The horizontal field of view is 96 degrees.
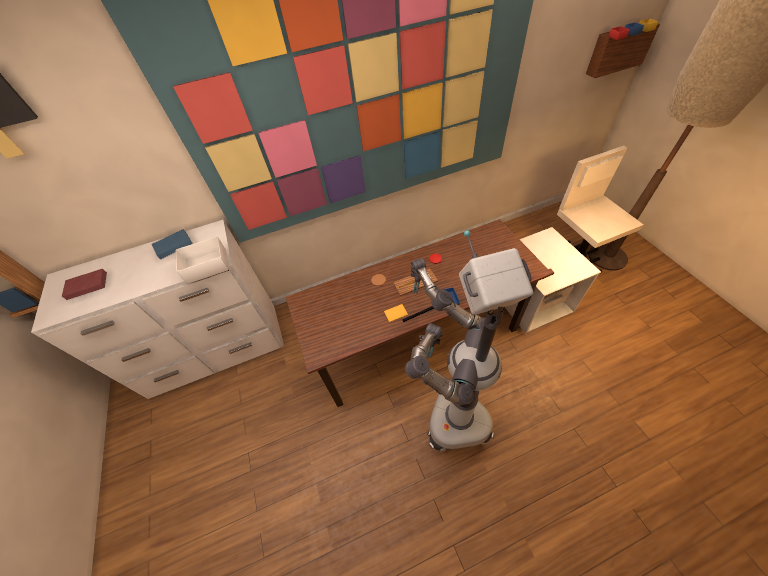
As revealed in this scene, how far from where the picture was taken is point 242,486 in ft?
7.816

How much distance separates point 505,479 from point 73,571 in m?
2.681

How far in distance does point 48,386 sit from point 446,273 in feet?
9.222

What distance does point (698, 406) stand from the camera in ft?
8.058

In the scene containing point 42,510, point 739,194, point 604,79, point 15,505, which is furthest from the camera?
point 604,79

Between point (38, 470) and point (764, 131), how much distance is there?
5.129 m

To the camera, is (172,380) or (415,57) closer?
(415,57)

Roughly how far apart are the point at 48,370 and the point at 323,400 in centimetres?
189.8

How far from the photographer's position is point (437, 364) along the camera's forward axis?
281.0cm

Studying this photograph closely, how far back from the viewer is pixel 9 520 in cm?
181.7

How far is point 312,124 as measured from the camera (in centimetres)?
220.0

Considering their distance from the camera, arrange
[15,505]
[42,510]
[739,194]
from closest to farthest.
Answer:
[15,505] → [42,510] → [739,194]

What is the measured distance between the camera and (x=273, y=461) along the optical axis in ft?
8.083

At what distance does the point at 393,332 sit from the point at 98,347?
1.901 meters

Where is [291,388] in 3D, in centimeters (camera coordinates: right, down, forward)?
(-74.5, 81.0, 278.7)

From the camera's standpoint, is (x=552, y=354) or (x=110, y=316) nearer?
(x=110, y=316)

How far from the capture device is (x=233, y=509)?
7.554 ft

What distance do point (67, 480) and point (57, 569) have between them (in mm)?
481

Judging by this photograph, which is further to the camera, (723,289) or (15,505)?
(723,289)

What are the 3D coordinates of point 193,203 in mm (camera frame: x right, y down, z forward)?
(-1274, -565, 2313)

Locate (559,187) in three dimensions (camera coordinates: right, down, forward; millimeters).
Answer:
(1890, -1082, 3725)

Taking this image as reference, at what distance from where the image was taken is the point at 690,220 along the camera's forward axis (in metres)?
2.986

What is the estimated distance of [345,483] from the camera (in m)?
2.342
